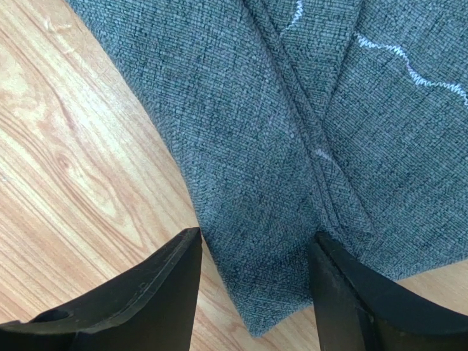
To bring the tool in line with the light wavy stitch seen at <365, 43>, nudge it right.
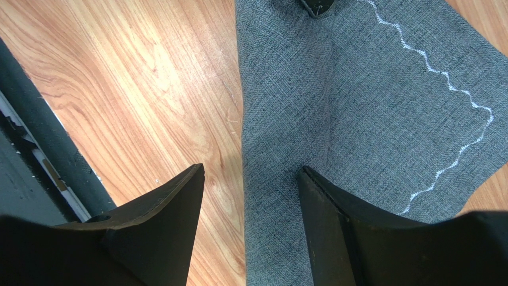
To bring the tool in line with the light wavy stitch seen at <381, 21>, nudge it right.
